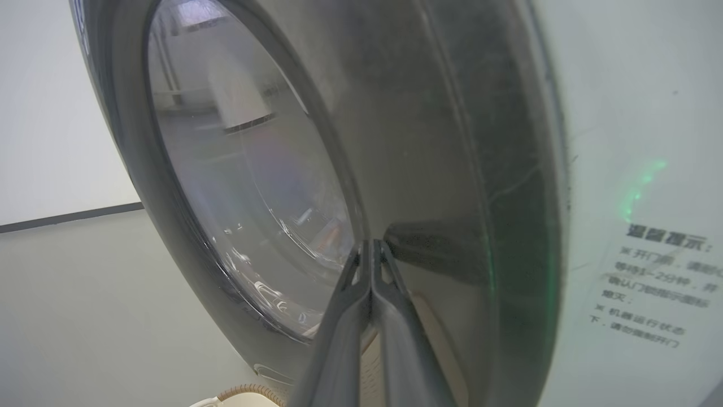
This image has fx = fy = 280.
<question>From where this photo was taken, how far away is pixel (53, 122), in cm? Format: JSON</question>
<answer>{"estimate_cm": 116.1}</answer>
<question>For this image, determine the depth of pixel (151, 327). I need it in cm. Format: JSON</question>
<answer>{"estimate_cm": 68.3}</answer>
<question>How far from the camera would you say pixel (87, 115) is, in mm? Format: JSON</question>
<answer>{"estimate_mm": 1166}</answer>
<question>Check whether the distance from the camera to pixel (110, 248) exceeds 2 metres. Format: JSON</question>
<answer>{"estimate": false}</answer>
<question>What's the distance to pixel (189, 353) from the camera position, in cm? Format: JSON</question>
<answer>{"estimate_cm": 60.3}</answer>
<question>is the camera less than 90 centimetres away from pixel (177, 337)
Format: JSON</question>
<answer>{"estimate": true}</answer>
